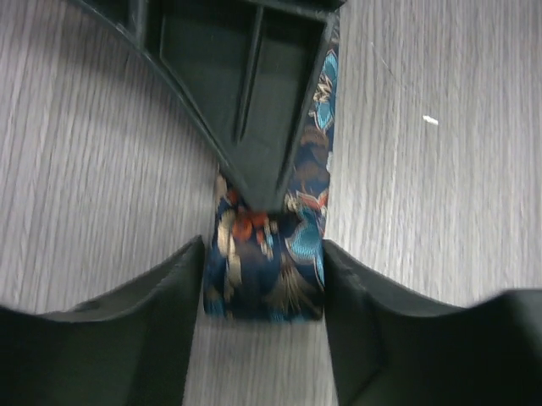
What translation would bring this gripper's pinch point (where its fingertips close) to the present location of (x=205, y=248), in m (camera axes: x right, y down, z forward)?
(-0.027, 0.002, 0.004)

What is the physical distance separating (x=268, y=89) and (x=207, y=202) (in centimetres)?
6.3

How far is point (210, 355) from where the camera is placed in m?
0.148

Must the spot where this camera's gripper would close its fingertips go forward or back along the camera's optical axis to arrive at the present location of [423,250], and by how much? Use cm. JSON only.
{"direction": "forward", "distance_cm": 1.9}

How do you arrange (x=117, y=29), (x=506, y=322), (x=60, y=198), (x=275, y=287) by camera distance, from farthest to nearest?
(x=60, y=198)
(x=275, y=287)
(x=117, y=29)
(x=506, y=322)

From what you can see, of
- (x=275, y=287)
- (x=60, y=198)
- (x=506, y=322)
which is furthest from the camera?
(x=60, y=198)

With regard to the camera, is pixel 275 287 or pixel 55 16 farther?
pixel 55 16

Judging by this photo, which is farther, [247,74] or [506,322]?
[247,74]

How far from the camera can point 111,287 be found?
0.479ft

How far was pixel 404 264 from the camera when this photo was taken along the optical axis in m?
0.166

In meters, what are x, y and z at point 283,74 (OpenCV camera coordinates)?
(0.004, -0.045, 0.115)

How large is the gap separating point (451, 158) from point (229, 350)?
0.490 feet

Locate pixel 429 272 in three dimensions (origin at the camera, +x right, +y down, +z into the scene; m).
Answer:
(0.080, 0.034, 0.167)

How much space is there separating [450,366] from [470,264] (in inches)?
5.55

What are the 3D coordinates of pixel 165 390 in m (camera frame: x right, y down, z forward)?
(-0.029, 0.050, 0.089)

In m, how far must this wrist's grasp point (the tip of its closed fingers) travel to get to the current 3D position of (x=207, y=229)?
0.028

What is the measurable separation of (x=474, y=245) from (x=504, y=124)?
0.071 metres

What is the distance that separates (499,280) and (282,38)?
16.2 cm

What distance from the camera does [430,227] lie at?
0.170 m

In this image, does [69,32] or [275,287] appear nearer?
[275,287]

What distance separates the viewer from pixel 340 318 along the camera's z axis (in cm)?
10.9

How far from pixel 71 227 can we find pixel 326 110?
0.404ft

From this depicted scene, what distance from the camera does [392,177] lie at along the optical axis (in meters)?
0.171

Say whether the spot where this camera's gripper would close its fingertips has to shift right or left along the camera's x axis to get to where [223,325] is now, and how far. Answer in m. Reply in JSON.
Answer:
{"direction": "left", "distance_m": 0.018}

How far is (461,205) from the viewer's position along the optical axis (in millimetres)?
174

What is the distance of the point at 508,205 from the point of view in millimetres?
178

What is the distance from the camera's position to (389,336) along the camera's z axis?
67 millimetres
